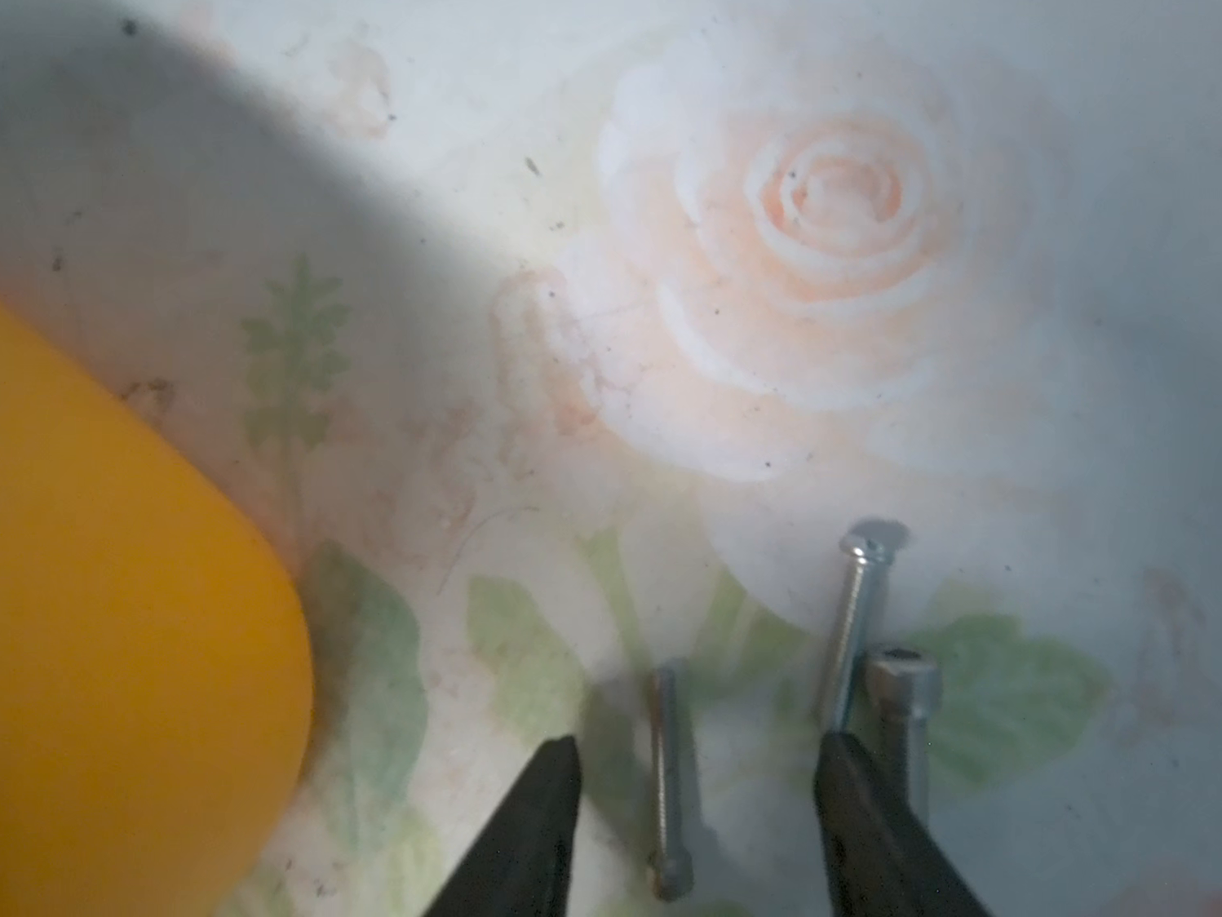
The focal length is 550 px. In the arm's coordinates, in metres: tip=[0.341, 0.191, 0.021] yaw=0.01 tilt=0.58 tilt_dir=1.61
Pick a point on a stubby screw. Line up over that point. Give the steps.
Stubby screw: at (668, 861)
Going straight down, the gripper lands at: (688, 740)
Offset right in the image ≈ -0.004 m
Offset up in the image ≈ -0.019 m
Image right, in the arm's axes = (cos(yaw), sin(yaw)) = (cos(0.01), sin(0.01)) = (1.000, 0.010)
Image up, in the arm's axes = (-sin(yaw), cos(yaw)) = (-0.010, 1.000)
Move = offset right × image right + offset up × image up = -0.004 × (1.000, 0.010) + (-0.019) × (-0.010, 1.000) = (-0.004, -0.019) m
New position = tip + move = (0.341, 0.191) + (-0.004, -0.019) = (0.337, 0.172) m
Length of the move = √((-0.004)² + (-0.019)²) = 0.019 m
Lined up before moving (within 0.02 m)? 0.019 < 0.02, so yes
